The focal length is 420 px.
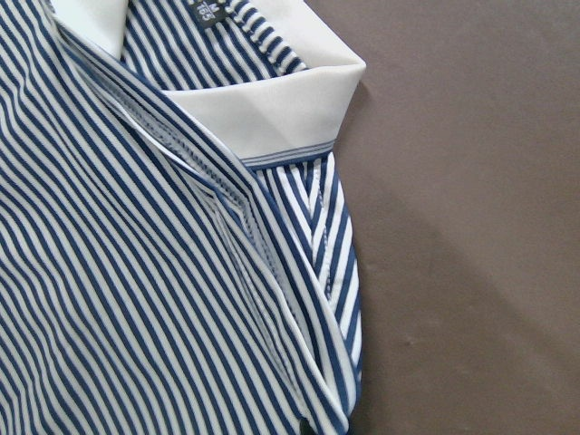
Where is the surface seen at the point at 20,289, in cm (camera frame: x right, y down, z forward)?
(-13.5, 3.7, 20.8)

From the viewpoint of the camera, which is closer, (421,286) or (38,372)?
(421,286)

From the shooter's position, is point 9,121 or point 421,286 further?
point 9,121

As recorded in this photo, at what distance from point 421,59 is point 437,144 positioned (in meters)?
0.040

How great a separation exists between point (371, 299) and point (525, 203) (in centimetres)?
7.7

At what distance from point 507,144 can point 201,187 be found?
0.136 meters

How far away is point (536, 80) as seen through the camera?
0.595 feet

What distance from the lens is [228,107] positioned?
19.5cm

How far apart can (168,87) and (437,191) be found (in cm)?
13.8

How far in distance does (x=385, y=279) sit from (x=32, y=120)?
0.186m

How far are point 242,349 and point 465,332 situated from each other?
96 mm

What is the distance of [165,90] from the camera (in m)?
0.207

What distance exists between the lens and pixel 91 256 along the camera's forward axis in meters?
0.201

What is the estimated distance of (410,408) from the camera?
177 millimetres

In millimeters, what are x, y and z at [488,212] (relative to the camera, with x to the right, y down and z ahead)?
(84, -2, 180)

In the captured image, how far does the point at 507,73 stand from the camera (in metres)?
0.184

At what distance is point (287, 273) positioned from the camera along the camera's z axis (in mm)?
178

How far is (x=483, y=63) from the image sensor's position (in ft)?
0.610

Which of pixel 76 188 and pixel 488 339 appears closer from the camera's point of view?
pixel 488 339

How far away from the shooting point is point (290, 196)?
18.9 cm

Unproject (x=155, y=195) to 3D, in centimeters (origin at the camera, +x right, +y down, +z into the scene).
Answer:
(-6.3, -1.0, 19.5)
